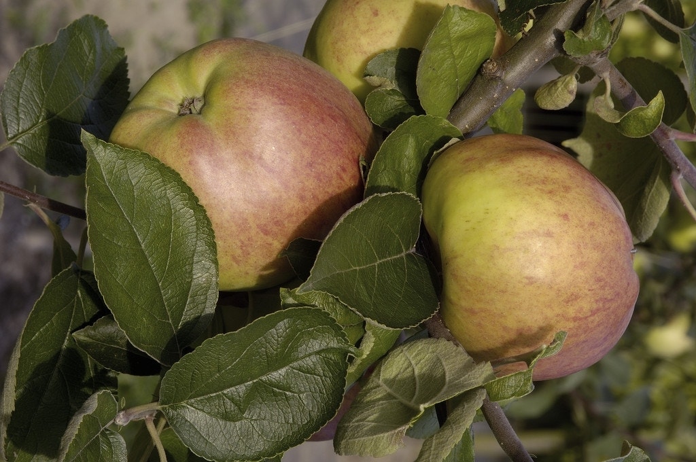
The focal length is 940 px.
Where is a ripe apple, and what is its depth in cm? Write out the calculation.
Location: (254, 149)
Edge pixels: (177, 59), (325, 234)
Span in pixels = sqrt((325 - 177)^2 + (234 - 59)^2) = 229 px
Actual span: about 7.3 cm
Depth = focal length * actual span / span in pixels = 940 * 7.3 / 229 = 30.0 cm
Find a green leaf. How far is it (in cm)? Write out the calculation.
Location: (150, 250)
Edge pixels: (115, 145), (179, 356)
Span in pixels = sqrt((179 - 115)^2 + (356 - 145)^2) = 220 px
Actual span: about 6.5 cm
Depth = focal length * actual span / span in pixels = 940 * 6.5 / 220 = 27.8 cm
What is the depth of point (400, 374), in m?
0.285
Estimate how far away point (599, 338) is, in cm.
30.3
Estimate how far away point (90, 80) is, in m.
0.352
